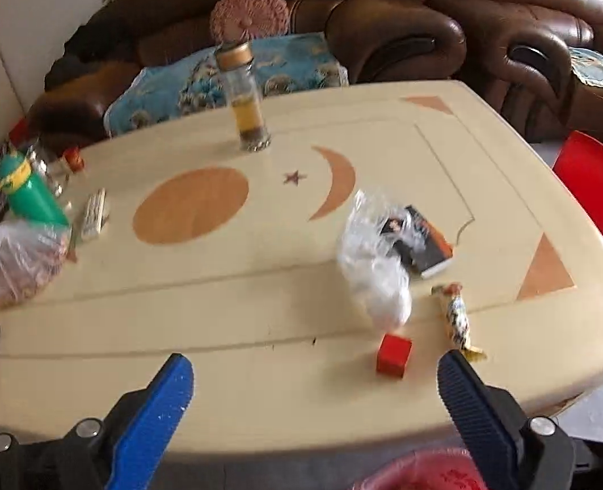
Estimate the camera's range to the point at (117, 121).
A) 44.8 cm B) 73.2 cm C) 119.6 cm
C) 119.6 cm
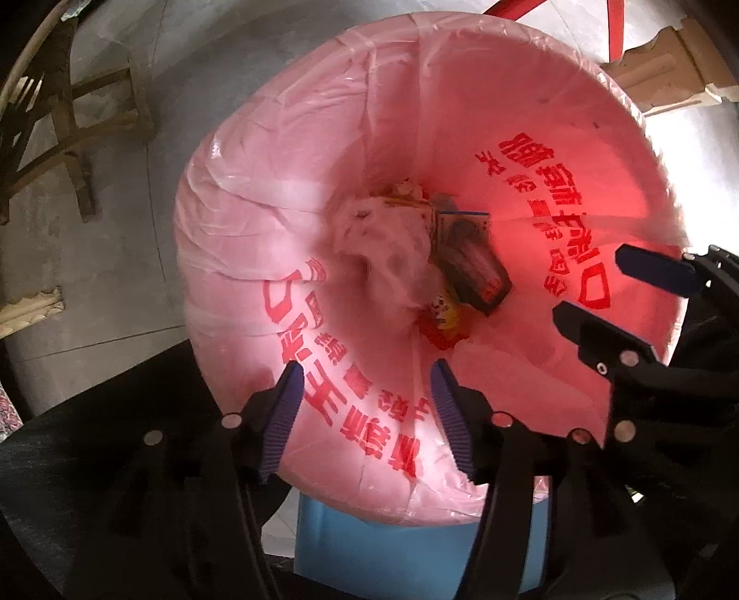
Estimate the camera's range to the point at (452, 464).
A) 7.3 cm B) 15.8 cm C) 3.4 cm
B) 15.8 cm
